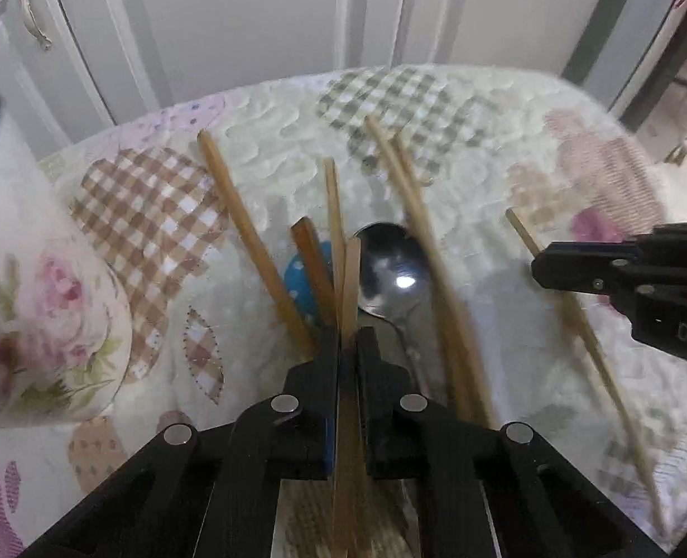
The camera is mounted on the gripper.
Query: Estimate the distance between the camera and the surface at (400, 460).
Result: 6.8 cm.
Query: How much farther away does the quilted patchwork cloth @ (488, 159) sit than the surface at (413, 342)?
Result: 4.4 cm.
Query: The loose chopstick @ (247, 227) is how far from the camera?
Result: 16.3 cm.
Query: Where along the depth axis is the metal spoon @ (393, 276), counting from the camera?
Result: 13.9 cm.
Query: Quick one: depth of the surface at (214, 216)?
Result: 16.5 cm.
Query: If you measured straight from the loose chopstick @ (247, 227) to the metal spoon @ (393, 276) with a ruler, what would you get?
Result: 7.6 cm.
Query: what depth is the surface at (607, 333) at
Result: 15.1 cm.
